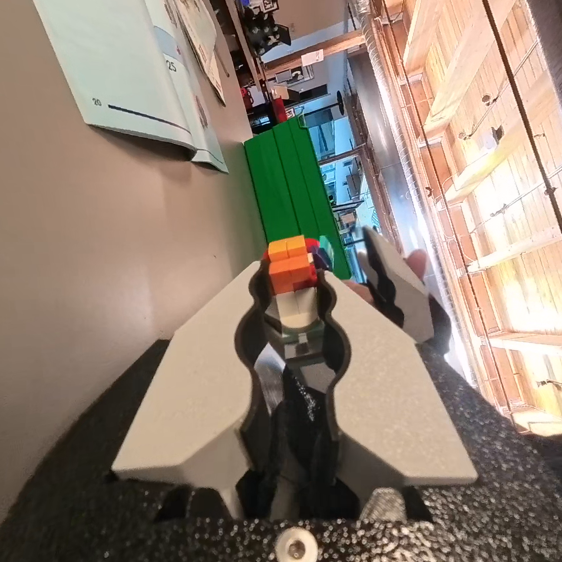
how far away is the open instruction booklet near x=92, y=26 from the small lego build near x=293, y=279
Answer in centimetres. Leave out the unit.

13.6

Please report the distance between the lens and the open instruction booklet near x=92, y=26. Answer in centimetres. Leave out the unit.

15.8

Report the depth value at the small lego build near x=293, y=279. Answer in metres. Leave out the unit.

0.137

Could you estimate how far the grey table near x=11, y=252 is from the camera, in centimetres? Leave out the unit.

8.9

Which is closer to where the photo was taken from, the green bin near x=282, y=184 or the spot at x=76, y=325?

spot at x=76, y=325

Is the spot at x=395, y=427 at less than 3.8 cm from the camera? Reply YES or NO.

NO

